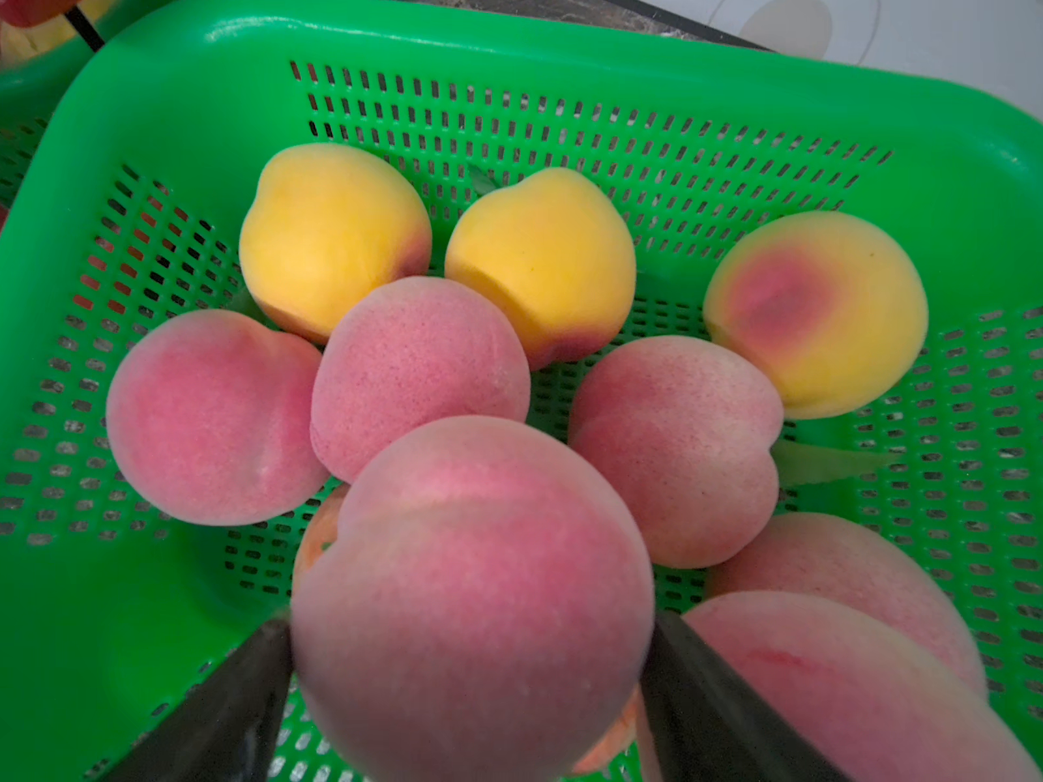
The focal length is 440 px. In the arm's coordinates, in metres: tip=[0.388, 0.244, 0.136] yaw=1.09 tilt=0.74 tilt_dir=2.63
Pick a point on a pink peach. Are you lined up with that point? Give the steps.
Pink peach: pixel (470, 576)
Where the gripper would land if lowered vertically: (473, 637)
Gap right in the image: about -0.002 m
Gap up in the image: about 0.014 m
Image right, in the arm's axes = (cos(yaw), sin(yaw)) = (cos(1.09), sin(1.09)) = (0.462, 0.887)
Image up, in the arm's axes = (-sin(yaw), cos(yaw)) = (-0.887, 0.462)
Move = gap right * image right + gap up * image up = -0.002 * (0.462, 0.887) + 0.014 * (-0.887, 0.462) = (-0.013, 0.005) m
Goal = tip + move = (0.388, 0.244) + (-0.013, 0.005) = (0.375, 0.249) m
Length of the move = sqrt((-0.013)^2 + 0.005^2) = 0.014 m
Lined up (within 0.02 m)? 0.014 < 0.02, so yes
